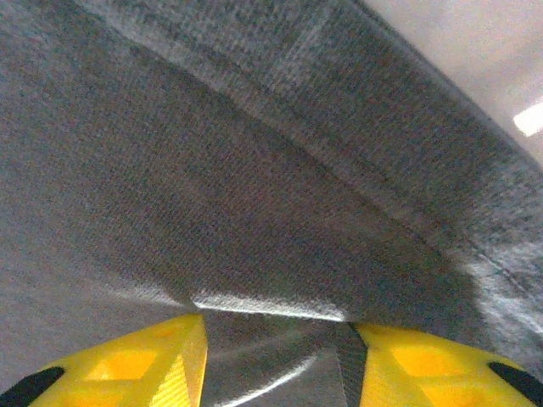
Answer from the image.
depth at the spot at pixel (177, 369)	0.067 m
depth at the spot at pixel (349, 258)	0.077 m
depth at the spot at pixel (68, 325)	0.116 m
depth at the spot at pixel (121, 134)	0.067 m
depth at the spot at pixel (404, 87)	0.054 m
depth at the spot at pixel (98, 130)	0.068 m
